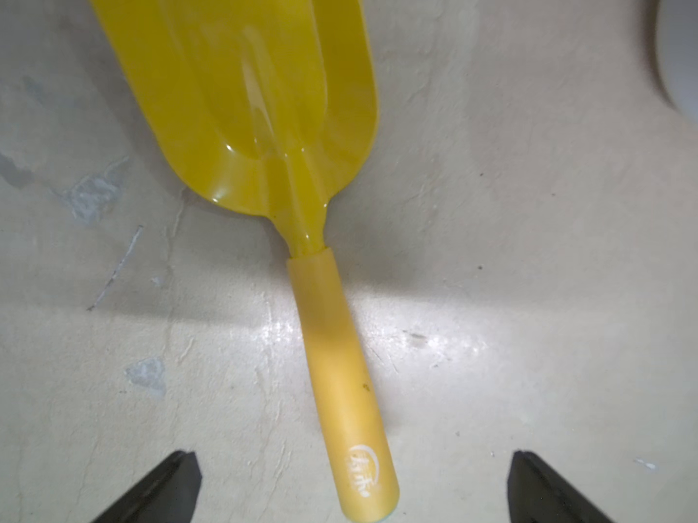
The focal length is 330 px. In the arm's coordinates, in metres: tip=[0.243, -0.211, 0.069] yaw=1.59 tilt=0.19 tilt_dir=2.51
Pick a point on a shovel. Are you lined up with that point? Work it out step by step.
Shovel: at (251, 74)
Spot straight below the gripper: (347, 411)
Error right in the image ≈ -0.025 m
Error up in the image ≈ 0.102 m
Image right, in the arm's axes = (cos(yaw), sin(yaw)) = (cos(1.59), sin(1.59)) = (-0.019, 1.000)
Image up, in the arm's axes = (-sin(yaw), cos(yaw)) = (-1.000, -0.019)
Move = error right × image right + error up × image up = -0.025 × (-0.019, 1.000) + 0.102 × (-1.000, -0.019) = (-0.102, -0.027) m
New position = tip + move = (0.243, -0.211) + (-0.102, -0.027) = (0.141, -0.238) m
Length of the move = √((-0.102)² + (-0.027)²) = 0.106 m
Lined up (within 0.02 m)? 0.106 ≥ 0.02, so no
